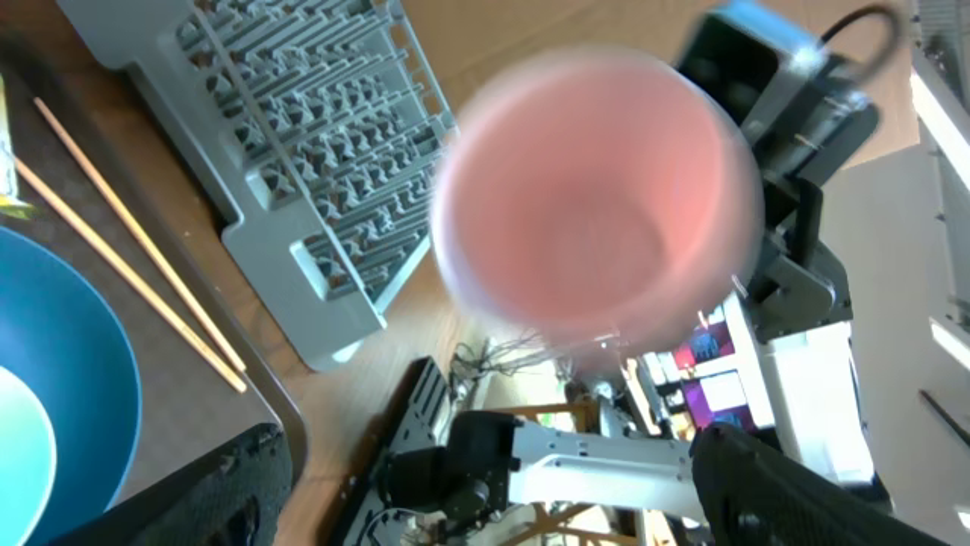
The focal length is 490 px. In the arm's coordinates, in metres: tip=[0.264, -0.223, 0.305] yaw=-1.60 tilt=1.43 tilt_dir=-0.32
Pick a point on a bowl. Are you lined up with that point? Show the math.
Bowl: at (65, 348)
Where the gripper would land, going straight down: left of the image
Error right in the image ≈ 0.012 m
Error up in the image ≈ 0.127 m
Image right, in the arm's axes = (cos(yaw), sin(yaw)) = (cos(-1.60), sin(-1.60)) = (-0.029, -1.000)
Image up, in the arm's axes = (-sin(yaw), cos(yaw)) = (1.000, -0.029)
Move = error right × image right + error up × image up = 0.012 × (-0.029, -1.000) + 0.127 × (1.000, -0.029) = (0.127, -0.016) m
New position = tip + move = (0.264, -0.223) + (0.127, -0.016) = (0.391, -0.239) m
Length of the move = √(0.127² + (-0.016)²) = 0.128 m
Lined up (within 0.02 m)? 0.128 ≥ 0.02, so no
